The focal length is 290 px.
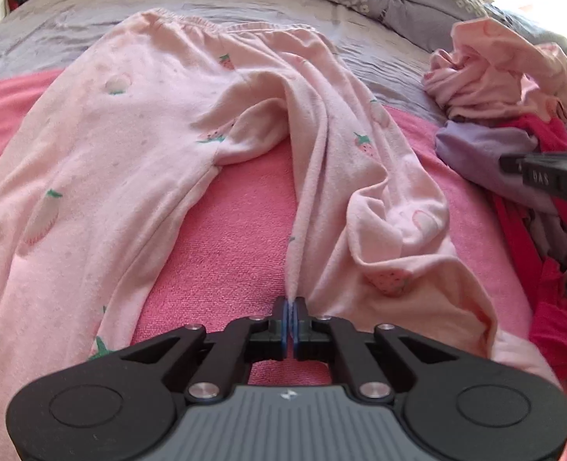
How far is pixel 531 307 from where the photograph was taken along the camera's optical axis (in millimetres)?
220

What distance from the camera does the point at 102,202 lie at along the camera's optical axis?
0.476 feet

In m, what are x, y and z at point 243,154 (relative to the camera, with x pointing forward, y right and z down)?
(0.187, -0.027, -0.050)

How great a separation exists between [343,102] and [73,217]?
217 millimetres

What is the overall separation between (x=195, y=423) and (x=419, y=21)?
79.7 centimetres

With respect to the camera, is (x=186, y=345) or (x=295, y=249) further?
(x=295, y=249)

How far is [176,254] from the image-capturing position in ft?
0.48

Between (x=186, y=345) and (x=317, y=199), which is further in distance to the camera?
(x=317, y=199)

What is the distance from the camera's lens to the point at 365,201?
0.18 metres

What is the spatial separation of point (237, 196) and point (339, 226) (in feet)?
0.21

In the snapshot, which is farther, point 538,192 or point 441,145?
point 441,145

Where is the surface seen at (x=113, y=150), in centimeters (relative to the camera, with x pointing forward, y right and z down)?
(16.4, -11.4, -5.3)

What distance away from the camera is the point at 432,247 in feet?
0.58

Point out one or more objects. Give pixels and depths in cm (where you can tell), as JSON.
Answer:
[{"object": "pink towel", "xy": [227, 248], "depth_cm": 15.8}, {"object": "bed", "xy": [57, 30]}]

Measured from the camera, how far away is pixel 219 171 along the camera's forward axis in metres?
0.18

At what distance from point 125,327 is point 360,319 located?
0.12 metres

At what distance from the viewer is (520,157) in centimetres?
23.2

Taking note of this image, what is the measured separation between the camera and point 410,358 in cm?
6.9
